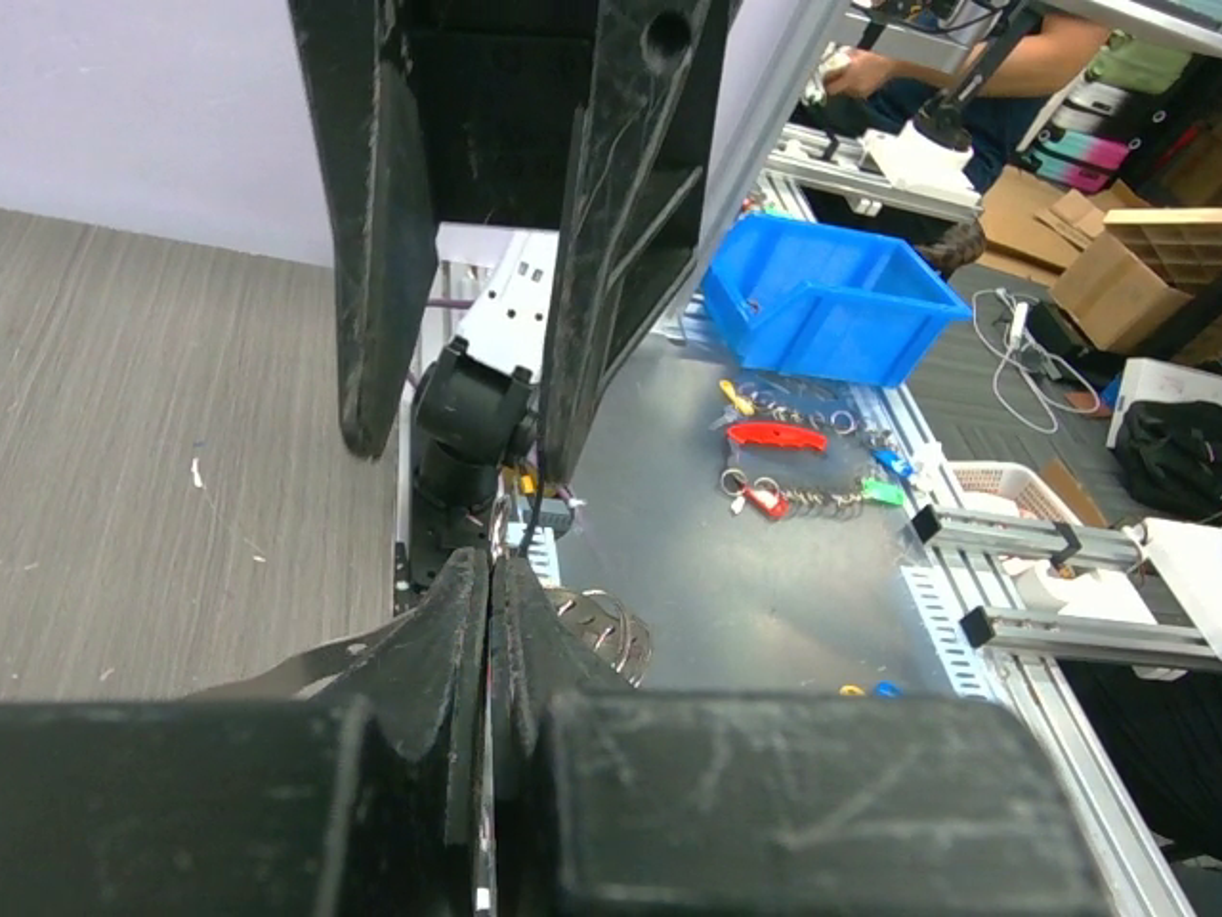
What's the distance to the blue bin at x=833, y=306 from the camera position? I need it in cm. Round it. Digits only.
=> 83
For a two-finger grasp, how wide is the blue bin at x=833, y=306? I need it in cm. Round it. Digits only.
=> 26
